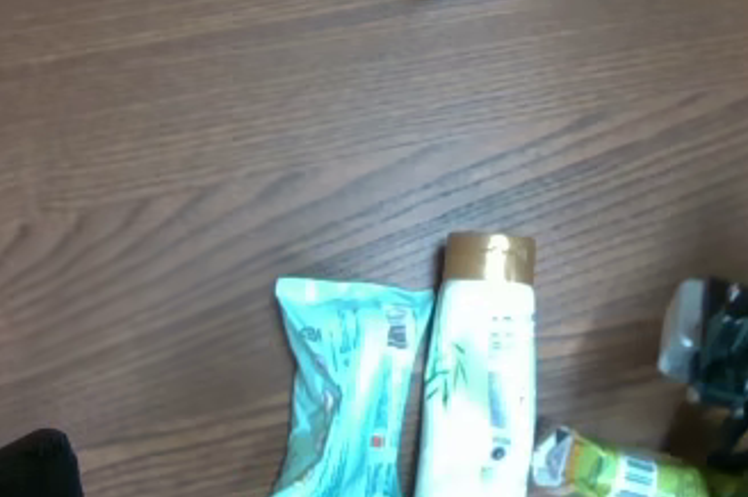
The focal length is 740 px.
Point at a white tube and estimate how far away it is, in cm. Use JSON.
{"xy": [480, 413], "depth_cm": 36.5}
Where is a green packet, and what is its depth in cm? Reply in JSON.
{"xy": [667, 495], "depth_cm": 35.7}
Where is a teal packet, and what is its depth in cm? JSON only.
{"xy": [356, 327], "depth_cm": 37.9}
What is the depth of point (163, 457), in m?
0.38
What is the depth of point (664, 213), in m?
0.45
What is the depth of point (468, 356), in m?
0.37
